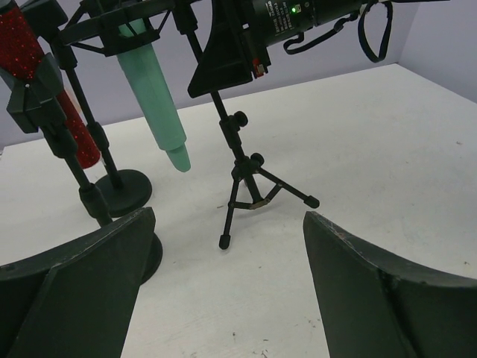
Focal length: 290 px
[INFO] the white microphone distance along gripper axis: no white microphone in this image
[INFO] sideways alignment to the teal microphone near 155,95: left: 7.6cm
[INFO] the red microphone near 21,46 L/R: left
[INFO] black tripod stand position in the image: 240,168
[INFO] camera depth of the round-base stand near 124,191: 51.7cm
